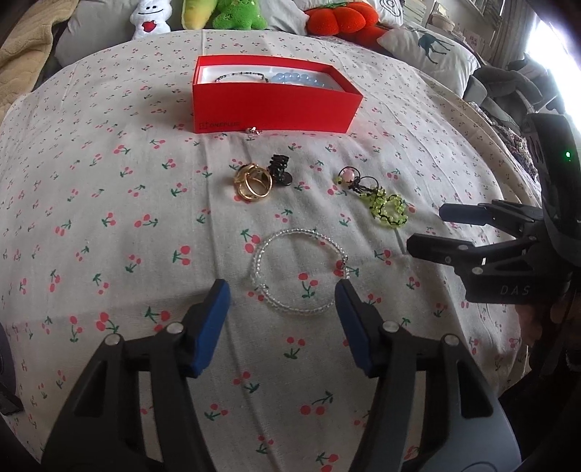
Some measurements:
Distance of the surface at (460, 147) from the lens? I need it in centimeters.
Estimated at 31.4 cm.
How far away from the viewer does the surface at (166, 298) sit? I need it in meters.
0.111 m or so.
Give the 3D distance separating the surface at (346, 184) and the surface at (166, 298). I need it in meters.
approx 0.167 m
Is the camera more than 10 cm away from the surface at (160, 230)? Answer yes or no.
Yes.
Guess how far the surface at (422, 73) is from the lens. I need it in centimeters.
47.0 cm or so.
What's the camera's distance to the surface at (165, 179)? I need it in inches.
The surface at (165, 179) sits about 6.1 in away.
